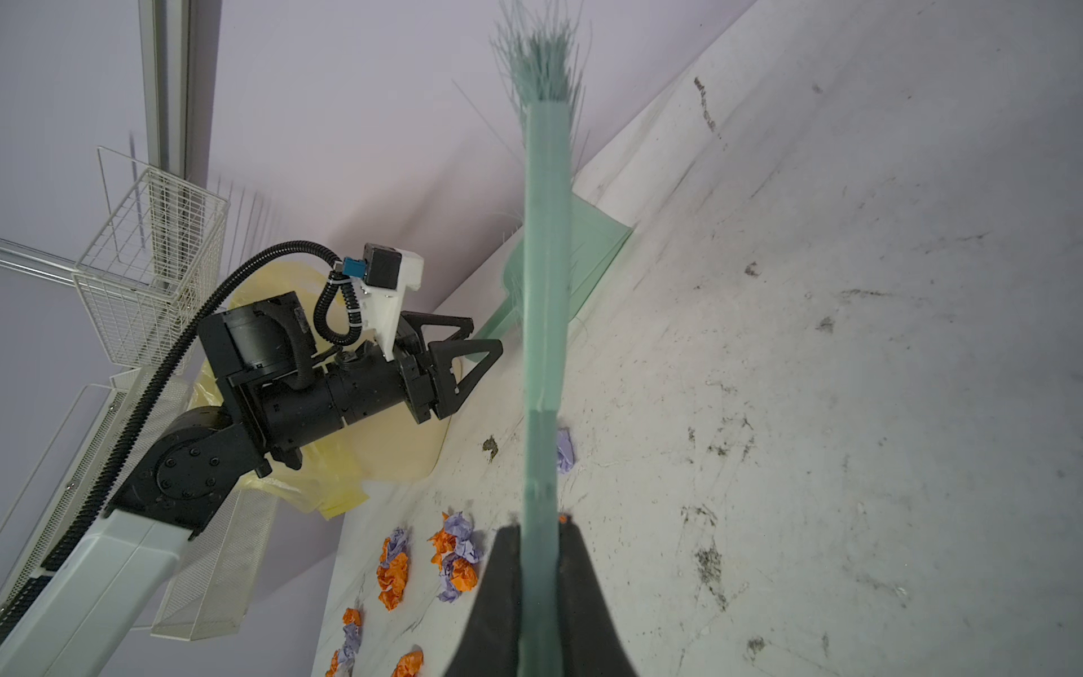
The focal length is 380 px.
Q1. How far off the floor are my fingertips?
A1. roughly 16.7 centimetres

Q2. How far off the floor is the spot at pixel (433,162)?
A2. roughly 12.9 centimetres

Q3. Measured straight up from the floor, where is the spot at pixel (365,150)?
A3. roughly 20.1 centimetres

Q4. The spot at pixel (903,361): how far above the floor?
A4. roughly 0.0 centimetres

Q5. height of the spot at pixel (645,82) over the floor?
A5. roughly 0.0 centimetres

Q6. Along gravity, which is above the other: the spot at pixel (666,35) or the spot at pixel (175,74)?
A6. the spot at pixel (175,74)

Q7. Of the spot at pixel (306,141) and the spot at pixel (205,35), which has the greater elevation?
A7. the spot at pixel (205,35)

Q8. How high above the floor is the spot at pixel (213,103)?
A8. roughly 35.1 centimetres

